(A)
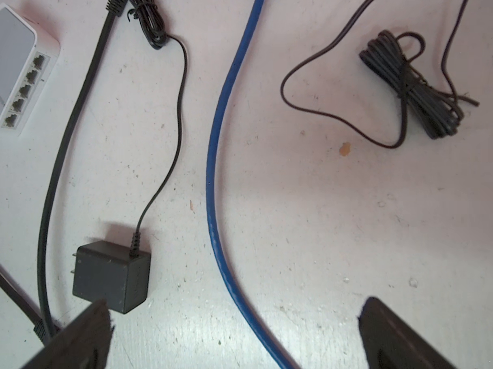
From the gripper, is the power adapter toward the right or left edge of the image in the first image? left
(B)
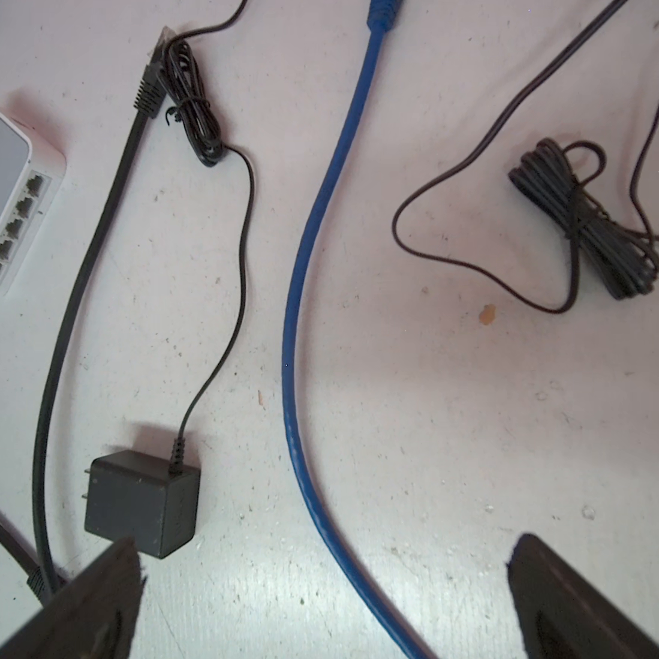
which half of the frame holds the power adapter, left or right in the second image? left
